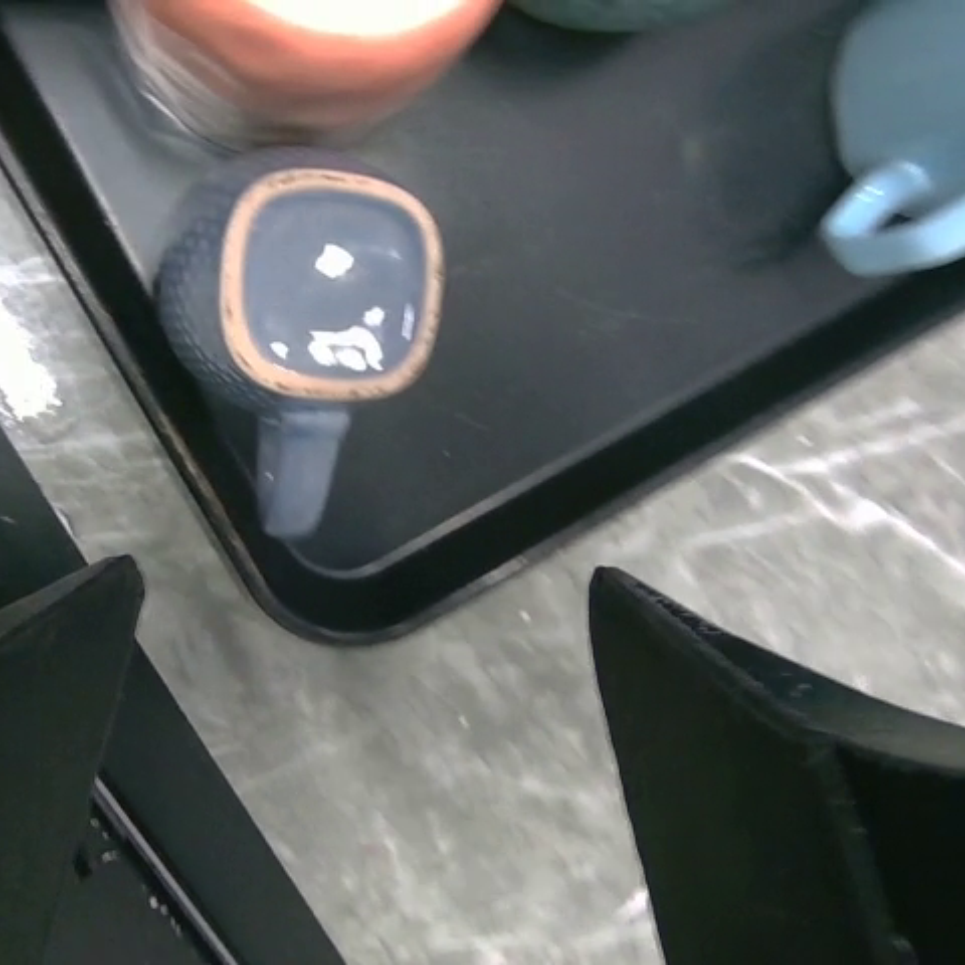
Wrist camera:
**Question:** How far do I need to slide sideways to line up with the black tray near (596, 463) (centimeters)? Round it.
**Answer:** Right: 7 cm.

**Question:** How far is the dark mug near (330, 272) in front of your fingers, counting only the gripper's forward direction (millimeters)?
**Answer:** 44 mm.

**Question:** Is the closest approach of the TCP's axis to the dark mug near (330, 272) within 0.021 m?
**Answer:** No.

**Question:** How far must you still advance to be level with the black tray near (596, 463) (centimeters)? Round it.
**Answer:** 9 cm.

